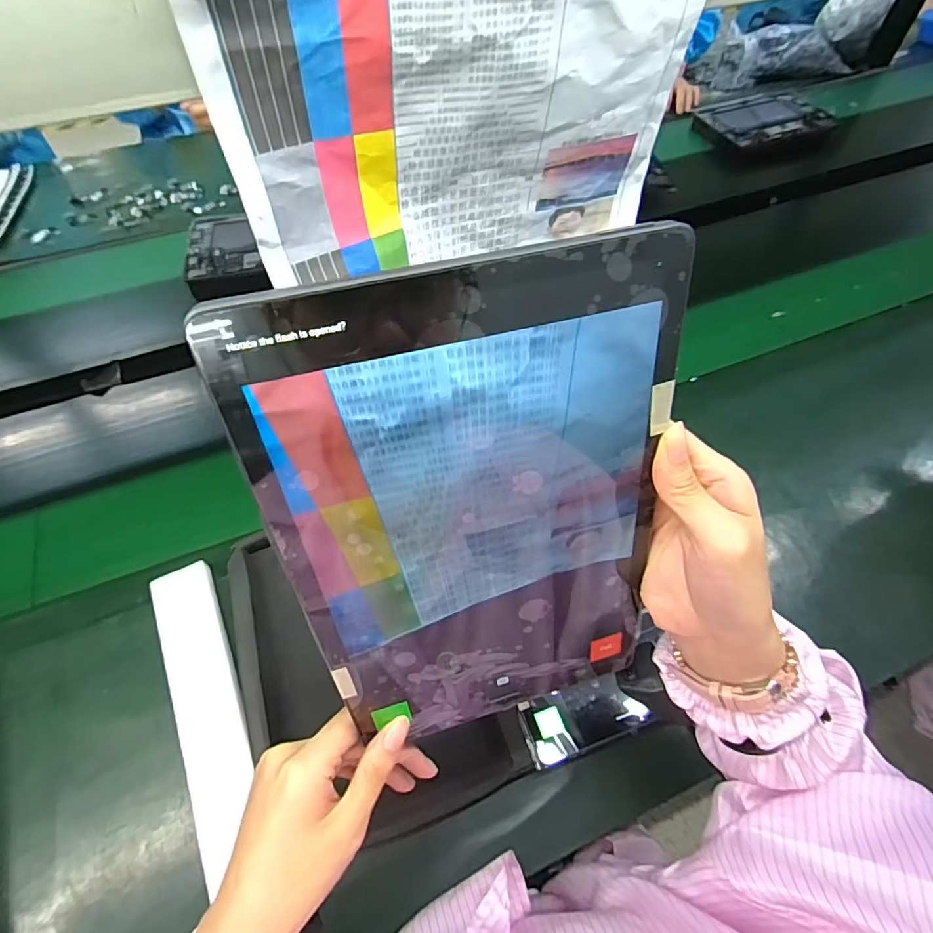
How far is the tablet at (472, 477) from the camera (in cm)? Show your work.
Edges: (449, 259), (446, 731)
Real span ≈ 21.2 cm
Apparent span = √((449 − 446)² + (731 − 259)²) = 472 px
Focal length ≈ 500 px
Depth = focal length × real span ÷ apparent span = 500 × 21.2 ÷ 472 = 22.5 cm
